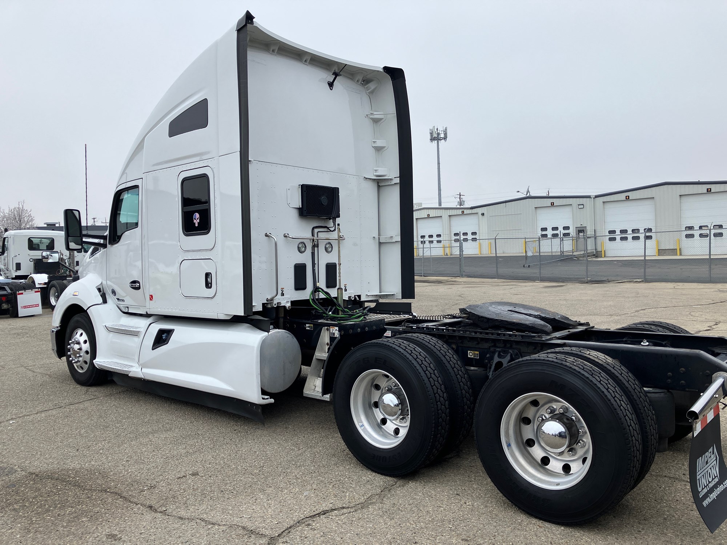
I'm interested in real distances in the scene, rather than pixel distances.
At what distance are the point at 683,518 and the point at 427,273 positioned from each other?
25807 mm

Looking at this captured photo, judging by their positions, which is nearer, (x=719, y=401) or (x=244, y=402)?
(x=719, y=401)

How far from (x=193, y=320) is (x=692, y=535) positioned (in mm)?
4578

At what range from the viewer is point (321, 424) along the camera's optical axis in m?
5.17

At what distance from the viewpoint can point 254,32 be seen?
5.04 metres

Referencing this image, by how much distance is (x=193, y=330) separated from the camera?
5422 millimetres

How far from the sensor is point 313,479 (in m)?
3.92

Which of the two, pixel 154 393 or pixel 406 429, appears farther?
pixel 154 393

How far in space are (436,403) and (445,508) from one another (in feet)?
2.13

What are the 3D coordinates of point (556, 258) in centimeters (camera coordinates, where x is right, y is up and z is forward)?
(1208, 88, 3456)

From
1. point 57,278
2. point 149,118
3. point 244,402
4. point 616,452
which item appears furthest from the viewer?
point 57,278

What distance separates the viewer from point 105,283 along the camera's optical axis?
6812mm

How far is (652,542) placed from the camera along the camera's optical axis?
2963mm

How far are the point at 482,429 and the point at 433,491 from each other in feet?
1.99

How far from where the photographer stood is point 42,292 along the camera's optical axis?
17.8m

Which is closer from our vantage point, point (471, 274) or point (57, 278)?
point (57, 278)

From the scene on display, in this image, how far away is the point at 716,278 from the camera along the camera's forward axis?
765 inches

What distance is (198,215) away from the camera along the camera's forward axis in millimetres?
5324

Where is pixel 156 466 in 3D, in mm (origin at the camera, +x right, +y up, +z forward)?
(-1590, -1490, 4230)

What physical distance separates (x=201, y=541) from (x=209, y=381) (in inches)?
85.4

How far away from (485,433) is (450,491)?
0.54 metres

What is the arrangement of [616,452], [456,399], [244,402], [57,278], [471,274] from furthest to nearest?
[471,274] → [57,278] → [244,402] → [456,399] → [616,452]

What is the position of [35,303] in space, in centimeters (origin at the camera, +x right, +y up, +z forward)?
(-931, -89, 1568)
